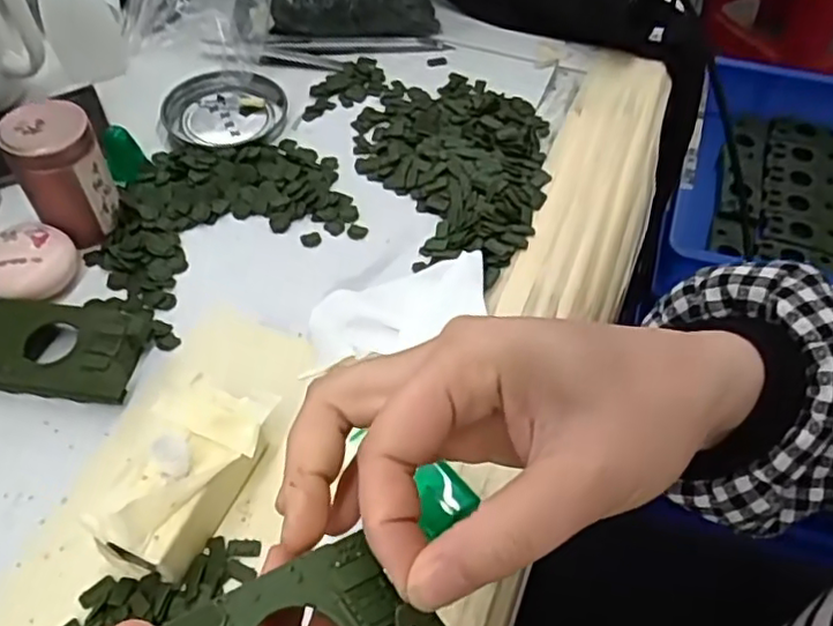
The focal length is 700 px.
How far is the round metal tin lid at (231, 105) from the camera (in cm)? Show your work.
Opposite edges: (160, 110), (287, 110)
True size ≈ 8.4 cm
Size in pixels = 287 − 160 = 127 px
Distance = focal length × true size ÷ size in pixels = 700 × 8.4 ÷ 127 = 46.3 cm
